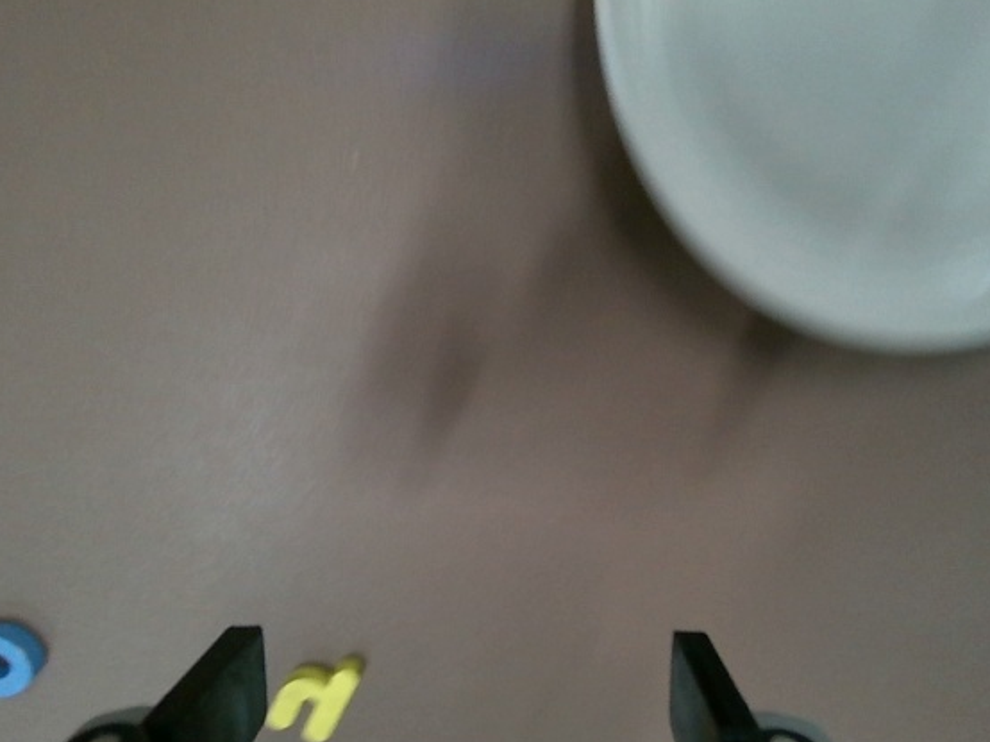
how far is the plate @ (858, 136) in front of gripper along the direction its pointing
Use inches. 2.1 inches.
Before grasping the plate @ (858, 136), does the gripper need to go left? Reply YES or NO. NO.
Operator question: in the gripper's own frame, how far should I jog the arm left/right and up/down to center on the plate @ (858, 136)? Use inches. Right by 4.4 inches, up by 5.1 inches.
